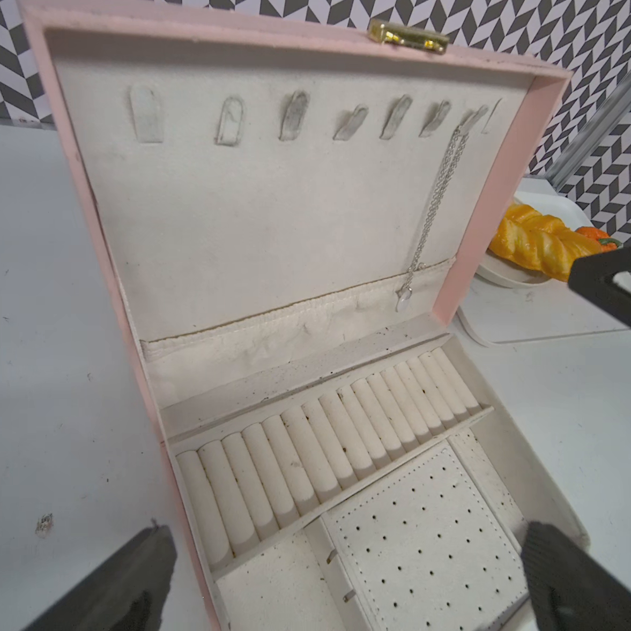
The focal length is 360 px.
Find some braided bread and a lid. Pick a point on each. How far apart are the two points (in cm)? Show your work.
Braided bread: pixel (535, 240), depth ≈ 46.9 cm
Lid: pixel (242, 221), depth ≈ 17.3 cm
Offset in the image plane ≈ 32.1 cm
Depth offset = 46.9 - 17.3 = 29.6 cm
Distance = √(offset in the image plane² + depth offset²) = √(32.1² + 29.6²) = 43.7 cm
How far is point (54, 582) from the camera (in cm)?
21.3
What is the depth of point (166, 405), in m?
0.224
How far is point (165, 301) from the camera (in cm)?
18.0
